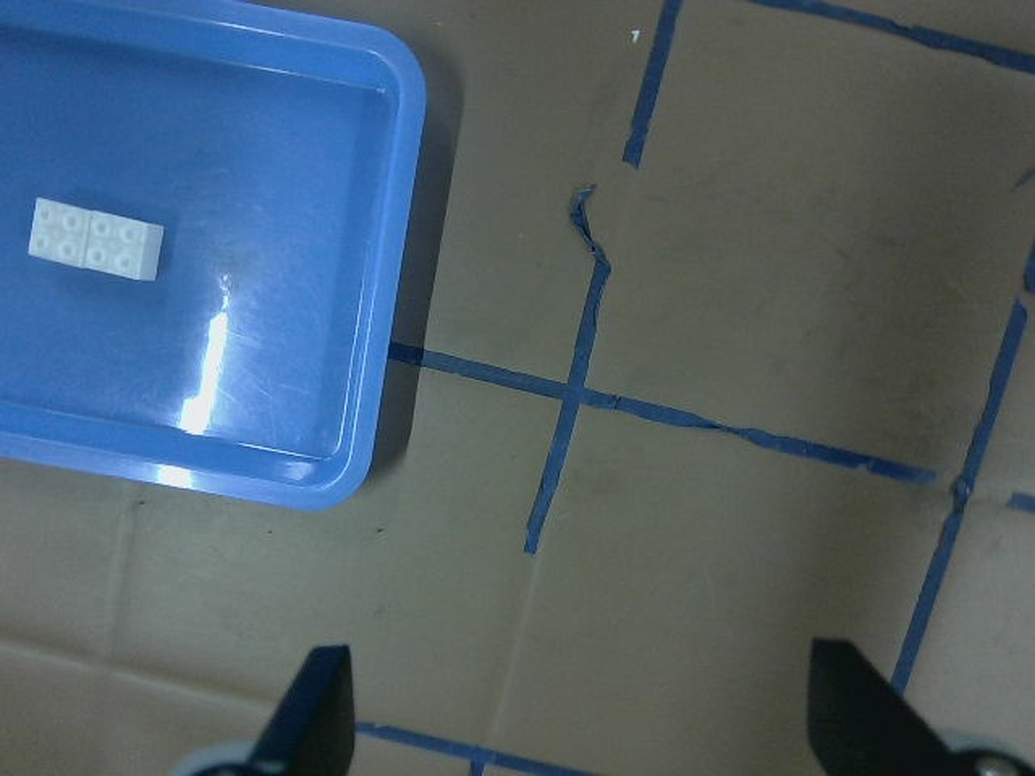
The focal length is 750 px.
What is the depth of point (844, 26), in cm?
41.0
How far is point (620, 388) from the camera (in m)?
0.440
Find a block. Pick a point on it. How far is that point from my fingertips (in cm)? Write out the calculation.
Where the fingertips would meet: at (577, 663), depth ≈ 16.0 cm
Block: at (59, 225), depth ≈ 41.6 cm
Forward = object depth - fingertip depth = 41.6 - 16.0 = 25.6 cm
Right of the fingertips ≈ -27.3 cm
Down from the fingertips ≈ -14.8 cm
Distance = sqrt(forward^2 + right^2 + down^2) = sqrt(25.6^2 + (-27.3)^2 + (-14.8)^2) = 40.2 cm
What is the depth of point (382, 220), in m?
0.401
